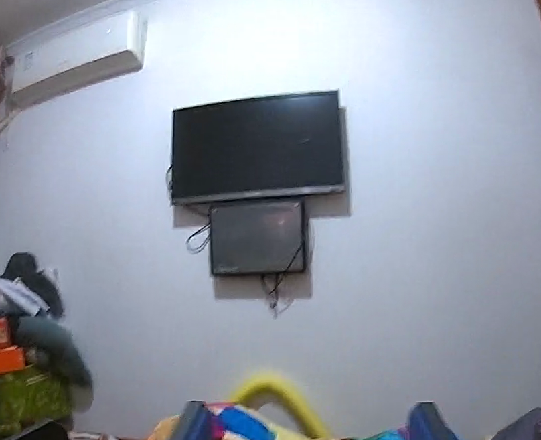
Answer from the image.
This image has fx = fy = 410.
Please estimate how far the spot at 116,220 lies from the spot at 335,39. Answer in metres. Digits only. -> 1.27
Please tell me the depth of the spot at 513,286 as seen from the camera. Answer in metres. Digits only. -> 1.47
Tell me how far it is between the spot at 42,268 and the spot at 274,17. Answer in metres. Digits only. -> 1.66
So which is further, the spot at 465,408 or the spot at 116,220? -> spot at 116,220
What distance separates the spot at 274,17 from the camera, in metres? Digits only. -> 1.82
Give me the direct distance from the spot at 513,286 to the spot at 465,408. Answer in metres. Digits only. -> 0.55
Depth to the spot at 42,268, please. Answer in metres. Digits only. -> 1.89
